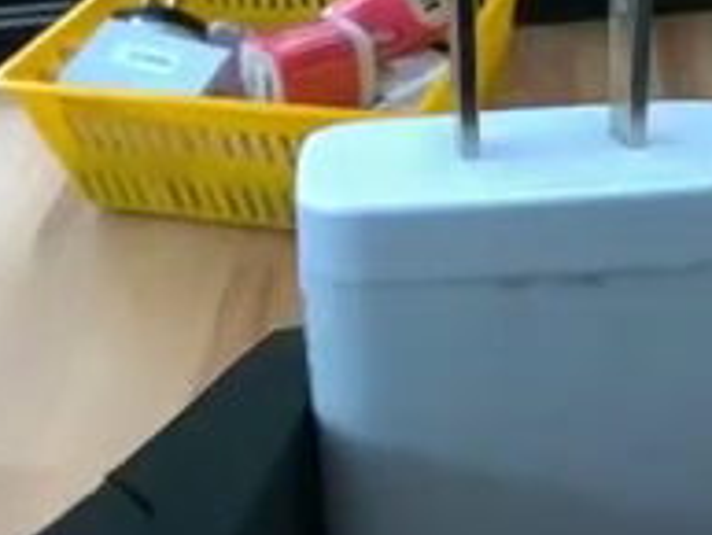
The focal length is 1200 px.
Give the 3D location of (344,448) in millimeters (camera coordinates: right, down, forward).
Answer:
(-1, 12, 85)

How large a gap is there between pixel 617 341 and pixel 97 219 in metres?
0.355

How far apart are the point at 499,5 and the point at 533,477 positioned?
12.96 inches

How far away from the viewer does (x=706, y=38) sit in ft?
1.475

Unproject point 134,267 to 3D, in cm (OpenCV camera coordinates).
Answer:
(-7.0, -0.1, 39.6)

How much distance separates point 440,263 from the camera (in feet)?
0.263

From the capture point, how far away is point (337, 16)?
390mm

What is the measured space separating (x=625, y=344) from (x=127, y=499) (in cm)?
3.4

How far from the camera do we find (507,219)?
0.079m

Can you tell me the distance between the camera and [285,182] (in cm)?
37.2

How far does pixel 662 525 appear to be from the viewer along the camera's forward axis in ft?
0.282

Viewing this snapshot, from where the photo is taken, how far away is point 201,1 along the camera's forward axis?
1.526 ft

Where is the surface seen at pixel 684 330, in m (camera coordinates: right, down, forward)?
(0.023, 0.004, 0.082)

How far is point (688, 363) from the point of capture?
0.270 feet

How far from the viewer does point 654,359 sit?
82 millimetres
